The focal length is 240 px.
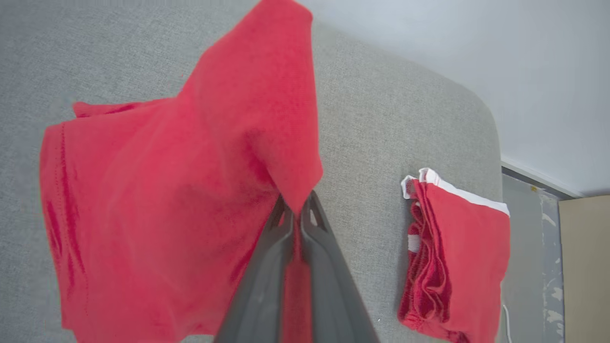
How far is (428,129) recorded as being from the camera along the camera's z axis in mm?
306

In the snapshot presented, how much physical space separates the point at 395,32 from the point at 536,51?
255mm

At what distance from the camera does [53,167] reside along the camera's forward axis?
17.1 centimetres

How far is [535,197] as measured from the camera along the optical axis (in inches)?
34.04

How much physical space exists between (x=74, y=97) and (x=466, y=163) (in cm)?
44.3

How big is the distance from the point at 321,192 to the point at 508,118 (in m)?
0.605

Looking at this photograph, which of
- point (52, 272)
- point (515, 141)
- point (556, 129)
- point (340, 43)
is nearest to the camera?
point (52, 272)

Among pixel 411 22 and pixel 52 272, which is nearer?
pixel 52 272

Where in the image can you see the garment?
(157, 205)

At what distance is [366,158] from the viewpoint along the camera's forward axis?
0.863ft

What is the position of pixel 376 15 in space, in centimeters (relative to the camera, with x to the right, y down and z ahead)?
(12.7, -30.9, 41.0)

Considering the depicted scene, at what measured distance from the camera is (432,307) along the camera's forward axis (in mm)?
199

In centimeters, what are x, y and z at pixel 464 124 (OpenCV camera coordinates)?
(23.4, -9.5, 33.7)

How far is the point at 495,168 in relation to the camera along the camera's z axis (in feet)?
1.118

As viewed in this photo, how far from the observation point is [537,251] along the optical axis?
0.810m

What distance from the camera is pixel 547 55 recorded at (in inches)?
15.65

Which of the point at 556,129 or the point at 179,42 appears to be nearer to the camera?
the point at 179,42
